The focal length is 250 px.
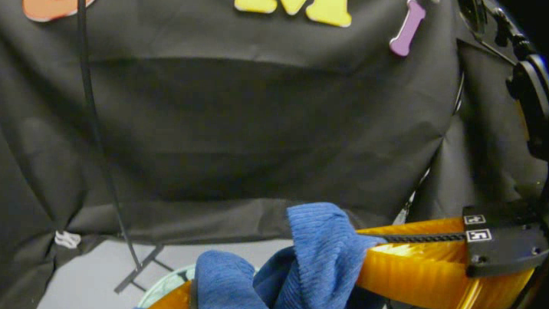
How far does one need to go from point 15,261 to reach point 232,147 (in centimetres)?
107.6

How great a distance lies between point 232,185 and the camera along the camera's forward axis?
89.0cm

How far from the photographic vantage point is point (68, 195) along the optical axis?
0.71 m

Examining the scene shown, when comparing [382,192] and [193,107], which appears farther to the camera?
[382,192]

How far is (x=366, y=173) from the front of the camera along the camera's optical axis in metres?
0.97

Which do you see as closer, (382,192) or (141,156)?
(141,156)

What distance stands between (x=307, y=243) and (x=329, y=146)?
2.354 feet

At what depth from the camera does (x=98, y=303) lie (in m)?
0.53

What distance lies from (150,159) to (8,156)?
1.886 feet

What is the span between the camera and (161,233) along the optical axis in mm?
770

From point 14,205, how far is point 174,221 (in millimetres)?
707

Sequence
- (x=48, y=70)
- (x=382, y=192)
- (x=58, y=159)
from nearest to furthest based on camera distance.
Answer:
(x=48, y=70), (x=58, y=159), (x=382, y=192)

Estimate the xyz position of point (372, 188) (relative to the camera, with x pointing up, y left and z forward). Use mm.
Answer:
(-154, -444, 1028)

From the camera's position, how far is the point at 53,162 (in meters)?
0.61

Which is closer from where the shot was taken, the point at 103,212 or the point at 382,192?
the point at 103,212

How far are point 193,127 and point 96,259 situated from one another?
706 millimetres

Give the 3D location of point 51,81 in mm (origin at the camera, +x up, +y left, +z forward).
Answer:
(273, 611, 461)

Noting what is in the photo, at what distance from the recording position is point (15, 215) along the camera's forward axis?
21.20 inches

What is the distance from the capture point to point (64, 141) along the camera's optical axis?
23.07 inches

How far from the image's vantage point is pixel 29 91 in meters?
0.44

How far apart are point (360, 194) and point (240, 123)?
655 mm

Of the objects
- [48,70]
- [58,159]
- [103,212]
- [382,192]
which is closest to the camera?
[48,70]

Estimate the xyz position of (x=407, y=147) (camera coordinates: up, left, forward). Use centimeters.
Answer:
(4.6, -56.3, 91.7)
